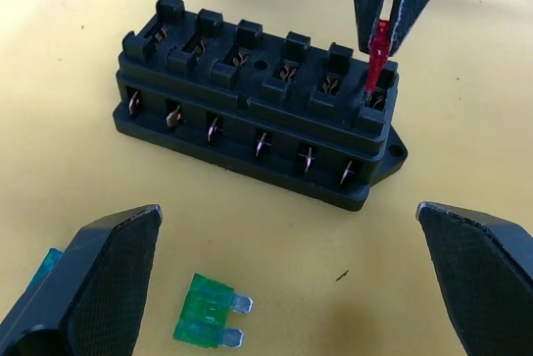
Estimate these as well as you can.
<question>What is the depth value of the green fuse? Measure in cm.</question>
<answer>The green fuse sits 10.8 centimetres from the camera.</answer>
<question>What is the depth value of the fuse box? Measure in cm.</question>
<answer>The fuse box sits 12.9 centimetres from the camera.</answer>
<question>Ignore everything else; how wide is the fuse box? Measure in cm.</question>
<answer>A gripper closing on the fuse box needs an opening of about 5.3 centimetres.</answer>
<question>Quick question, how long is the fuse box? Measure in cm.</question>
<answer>The actual length of the fuse box is close to 10.6 centimetres.</answer>
